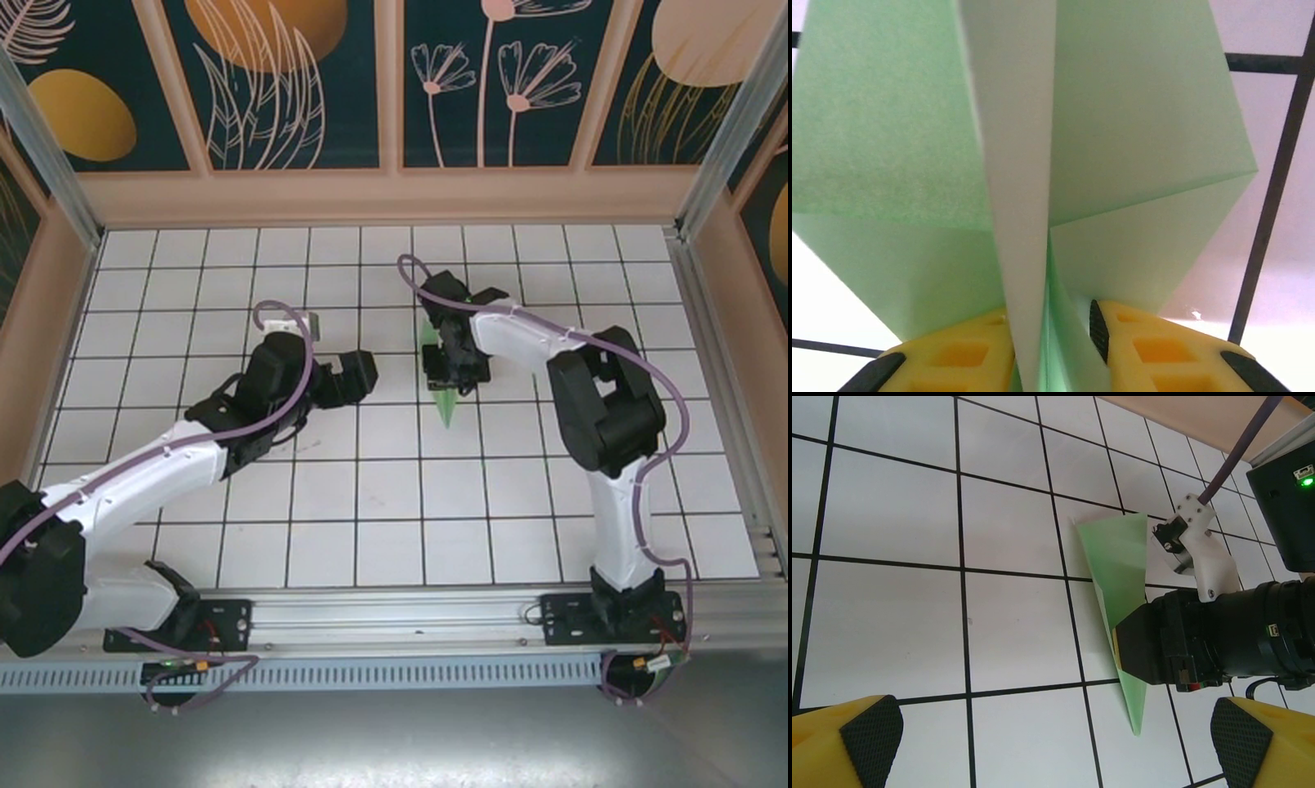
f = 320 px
Camera frame question: should the TCP go up or down to point at the lit green lamp near [1308, 482]?
A) down
B) up
B
how far left or right do the fingers have to go to be in line with the lit green lamp near [1308, 482]
A) right: 11cm
B) left: 11cm
A
Find the distance between the lit green lamp near [1308, 482] and the camera.
A) 22cm
B) 14cm
B
